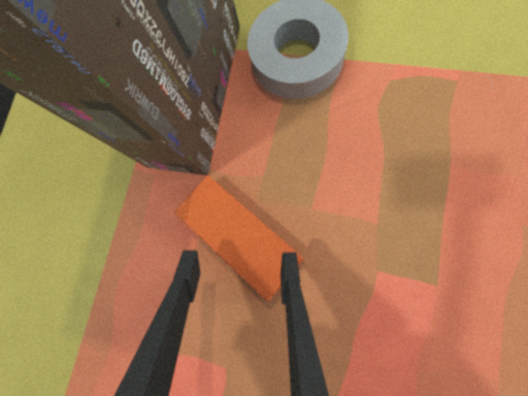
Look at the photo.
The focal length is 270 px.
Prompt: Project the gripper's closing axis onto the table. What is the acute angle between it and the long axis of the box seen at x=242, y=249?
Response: about 40°

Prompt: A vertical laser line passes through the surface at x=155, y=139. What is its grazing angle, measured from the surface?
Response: about 0°

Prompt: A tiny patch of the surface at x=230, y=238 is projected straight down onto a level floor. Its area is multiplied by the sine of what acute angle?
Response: about 90°

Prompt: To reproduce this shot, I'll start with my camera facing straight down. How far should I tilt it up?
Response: about 14°

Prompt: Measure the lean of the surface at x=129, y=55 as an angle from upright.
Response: about 0°

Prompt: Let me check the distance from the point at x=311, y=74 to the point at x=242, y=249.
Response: about 4.9 in

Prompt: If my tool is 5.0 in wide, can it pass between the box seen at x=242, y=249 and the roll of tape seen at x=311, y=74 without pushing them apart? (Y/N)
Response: N

